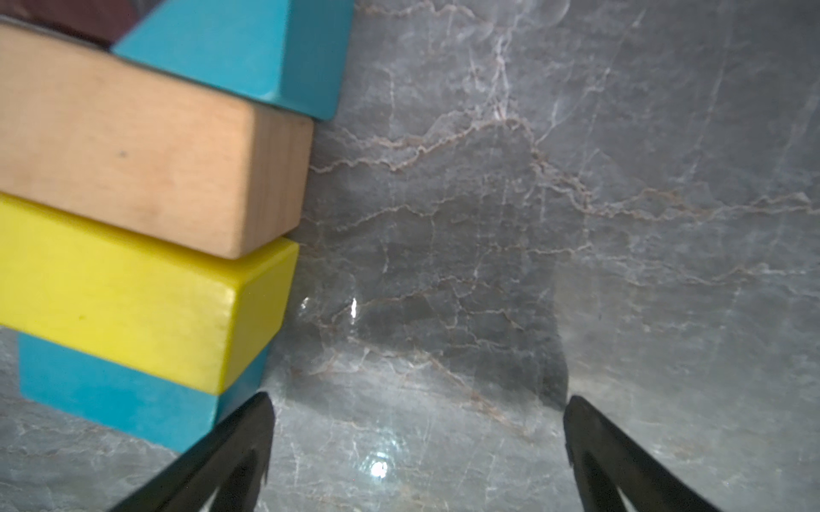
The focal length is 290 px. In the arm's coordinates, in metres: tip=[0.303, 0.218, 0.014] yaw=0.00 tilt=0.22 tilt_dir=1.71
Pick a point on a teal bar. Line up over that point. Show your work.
Teal bar: at (111, 399)
Spot straight below the gripper: (417, 397)
Error right in the picture ≈ -0.077 m
Error up in the picture ≈ 0.019 m
Picture right, in the arm's axes = (cos(yaw), sin(yaw)) = (cos(0.00), sin(0.00)) = (1.000, 0.000)
Picture up, in the arm's axes = (-sin(yaw), cos(yaw)) = (0.000, 1.000)
Move = error right · picture right + error up · picture up = -0.077 · (1.000, 0.000) + 0.019 · (0.000, 1.000) = (-0.077, 0.019) m
Goal = tip + move = (0.303, 0.218) + (-0.077, 0.019) = (0.226, 0.237) m
Distance to move = √((-0.077)² + 0.019²) = 0.079 m
Lined up already (within 0.02 m)? 0.079 ≥ 0.02, so no
